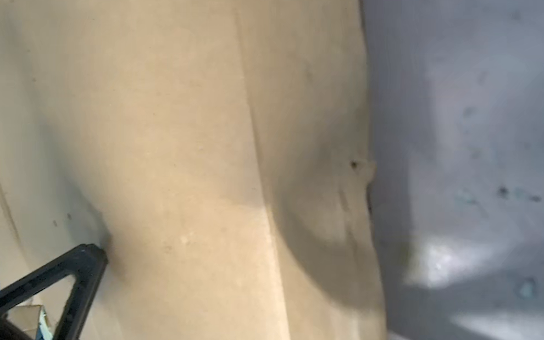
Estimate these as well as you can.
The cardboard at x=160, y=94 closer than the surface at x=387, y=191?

No

